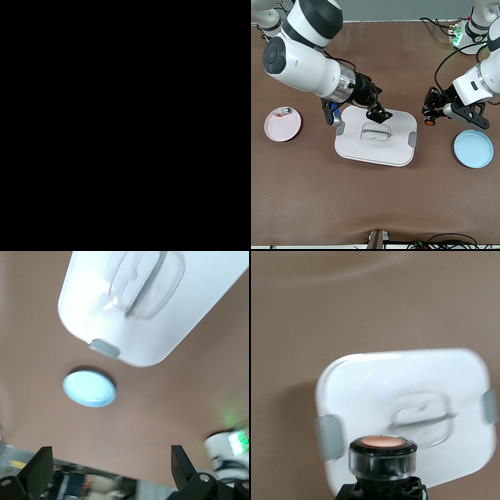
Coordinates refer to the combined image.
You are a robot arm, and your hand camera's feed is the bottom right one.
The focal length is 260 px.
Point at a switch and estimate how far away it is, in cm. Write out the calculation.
Location: (381, 464)
Opposite edges: (348, 458), (415, 458)
Span in pixels = 415 - 348 = 67 px
True span ≈ 3.5 cm
Distance from the camera = focal length · true span / span in pixels = 260 · 3.5 / 67 = 13.6 cm
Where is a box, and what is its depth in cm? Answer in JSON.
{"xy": [404, 414], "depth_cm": 43.4}
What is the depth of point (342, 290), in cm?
54.1
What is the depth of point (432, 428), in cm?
45.7
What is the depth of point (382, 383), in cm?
41.7
